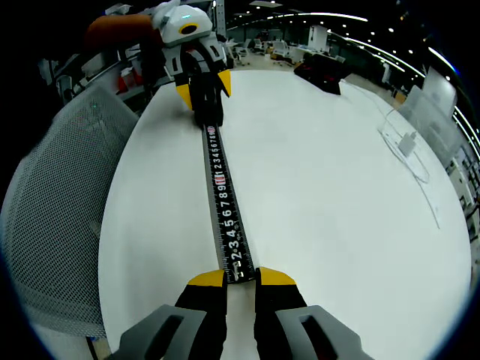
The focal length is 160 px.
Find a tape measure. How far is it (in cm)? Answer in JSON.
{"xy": [229, 232], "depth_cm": 13.7}
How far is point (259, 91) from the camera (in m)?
0.331
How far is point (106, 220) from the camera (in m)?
0.149
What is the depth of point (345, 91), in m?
0.407
